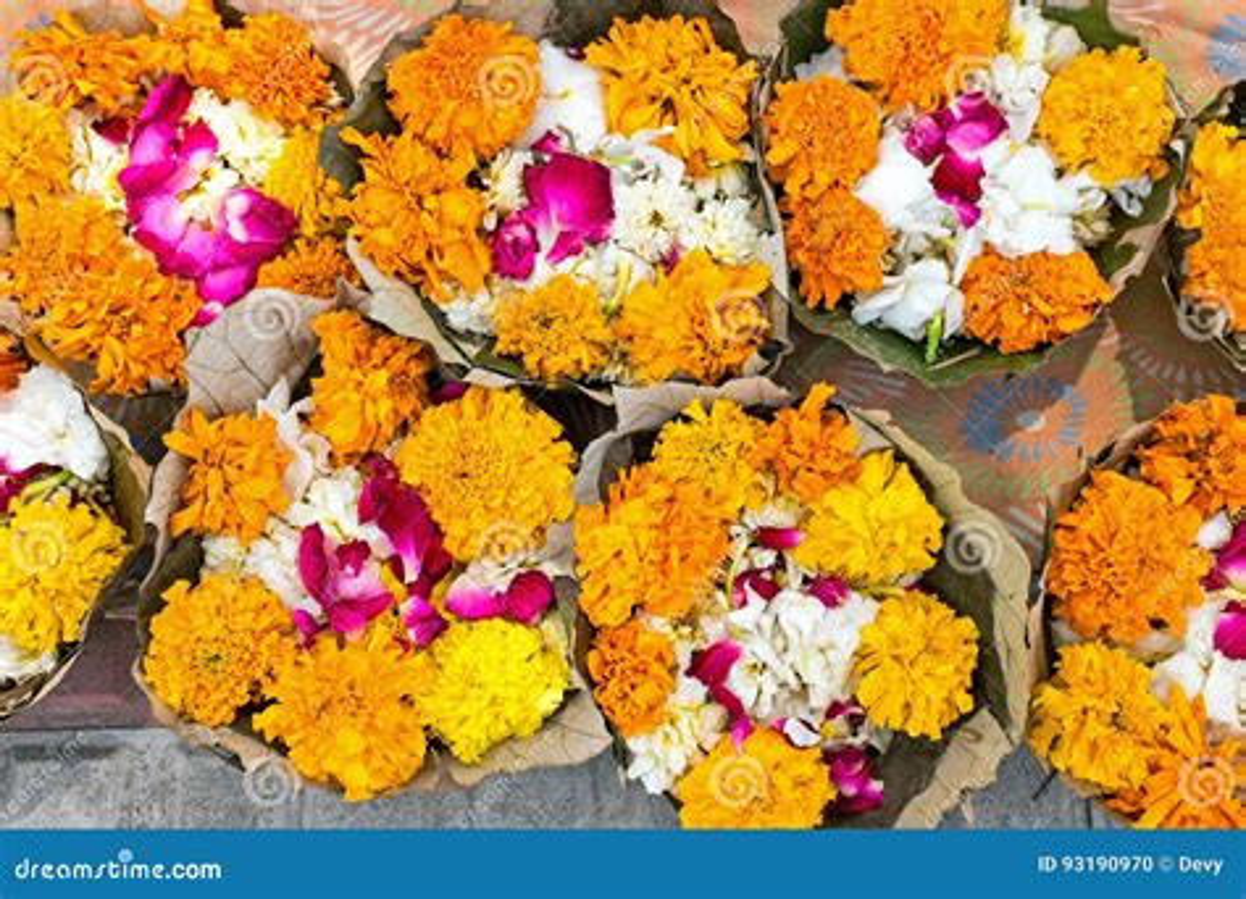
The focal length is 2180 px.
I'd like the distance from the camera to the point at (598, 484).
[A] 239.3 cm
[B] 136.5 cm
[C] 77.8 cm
C
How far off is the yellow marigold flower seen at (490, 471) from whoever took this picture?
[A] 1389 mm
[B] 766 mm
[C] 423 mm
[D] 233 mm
B
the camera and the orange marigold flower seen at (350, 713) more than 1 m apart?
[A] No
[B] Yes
A
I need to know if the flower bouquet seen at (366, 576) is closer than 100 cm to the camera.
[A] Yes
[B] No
A
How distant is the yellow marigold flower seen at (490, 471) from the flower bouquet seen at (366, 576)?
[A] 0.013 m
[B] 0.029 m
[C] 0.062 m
C
